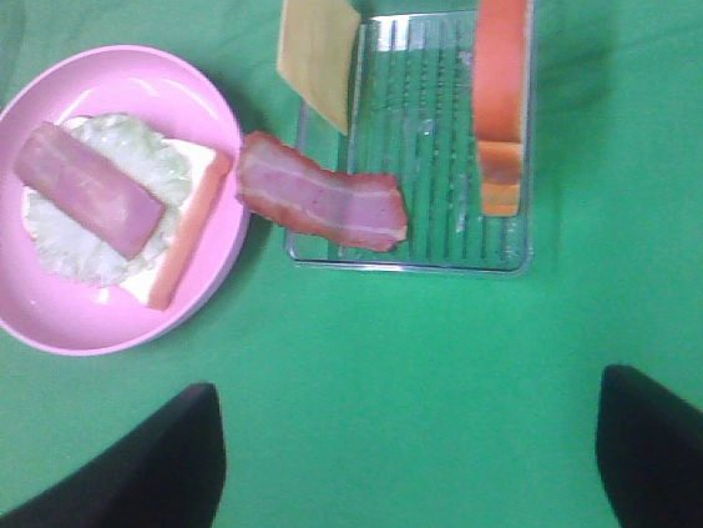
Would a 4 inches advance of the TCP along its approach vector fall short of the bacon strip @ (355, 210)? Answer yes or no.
Yes.
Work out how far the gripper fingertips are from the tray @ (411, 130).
Estimated at 29.3 centimeters.
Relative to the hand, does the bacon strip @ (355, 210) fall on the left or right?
The answer is left.
